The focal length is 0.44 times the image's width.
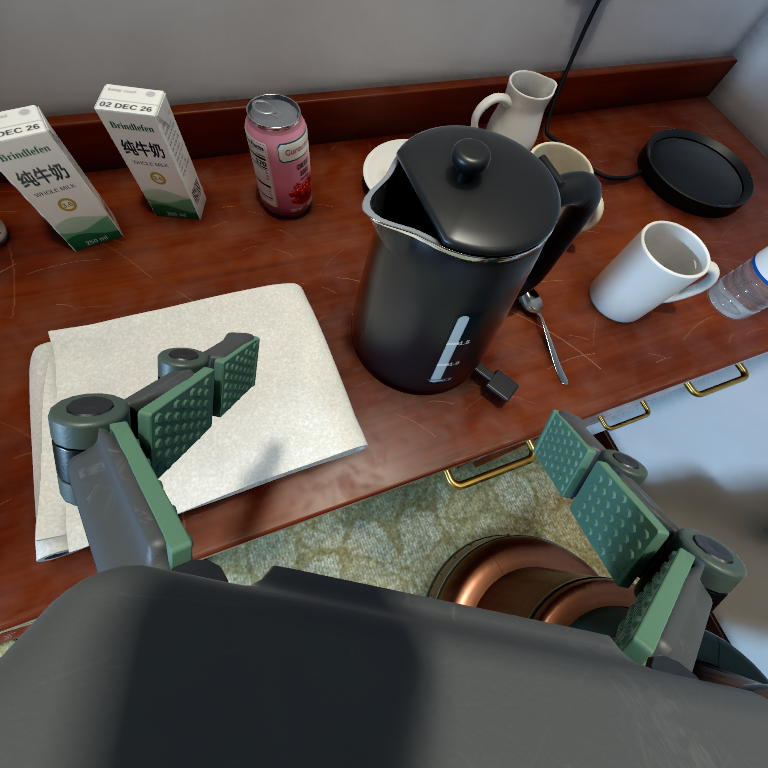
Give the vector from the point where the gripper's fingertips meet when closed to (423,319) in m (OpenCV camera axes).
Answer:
(0.022, -0.057, 0.113)

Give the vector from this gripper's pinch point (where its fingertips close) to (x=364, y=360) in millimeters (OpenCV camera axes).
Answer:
(-30, -31, 218)

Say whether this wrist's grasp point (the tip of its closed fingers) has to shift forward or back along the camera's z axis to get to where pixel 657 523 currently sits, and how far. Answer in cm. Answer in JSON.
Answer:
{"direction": "back", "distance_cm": 6.5}

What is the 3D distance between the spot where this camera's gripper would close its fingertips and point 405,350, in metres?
0.159

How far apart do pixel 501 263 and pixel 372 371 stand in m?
0.190

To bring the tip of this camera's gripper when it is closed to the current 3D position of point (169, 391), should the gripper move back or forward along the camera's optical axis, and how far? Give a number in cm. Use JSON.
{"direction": "back", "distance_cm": 6.5}

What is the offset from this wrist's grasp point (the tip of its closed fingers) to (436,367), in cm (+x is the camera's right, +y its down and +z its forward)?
(4.0, -2.1, 16.7)

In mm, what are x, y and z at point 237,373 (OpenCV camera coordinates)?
(-59, -4, 146)

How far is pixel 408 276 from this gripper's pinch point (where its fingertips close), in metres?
0.120

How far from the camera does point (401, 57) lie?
0.482 m

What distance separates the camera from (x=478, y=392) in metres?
0.407

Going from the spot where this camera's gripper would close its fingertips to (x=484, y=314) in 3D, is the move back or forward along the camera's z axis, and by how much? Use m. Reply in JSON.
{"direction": "forward", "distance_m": 0.108}

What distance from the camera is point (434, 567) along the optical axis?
105.5 cm

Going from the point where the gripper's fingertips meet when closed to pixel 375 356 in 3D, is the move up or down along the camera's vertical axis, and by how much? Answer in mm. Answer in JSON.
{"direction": "up", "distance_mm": 33}

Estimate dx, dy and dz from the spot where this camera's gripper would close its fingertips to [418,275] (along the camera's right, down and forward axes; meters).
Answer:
(0.015, -0.081, 0.080)

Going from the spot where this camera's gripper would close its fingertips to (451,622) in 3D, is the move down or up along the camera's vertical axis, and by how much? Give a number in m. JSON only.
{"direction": "down", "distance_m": 0.026}

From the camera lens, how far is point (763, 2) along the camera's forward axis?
0.591 m

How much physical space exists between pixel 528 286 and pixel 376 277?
0.200 m

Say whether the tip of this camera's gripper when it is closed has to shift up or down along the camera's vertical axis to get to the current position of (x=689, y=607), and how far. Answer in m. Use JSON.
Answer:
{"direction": "down", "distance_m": 0.046}

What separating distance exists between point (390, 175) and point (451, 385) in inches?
8.40
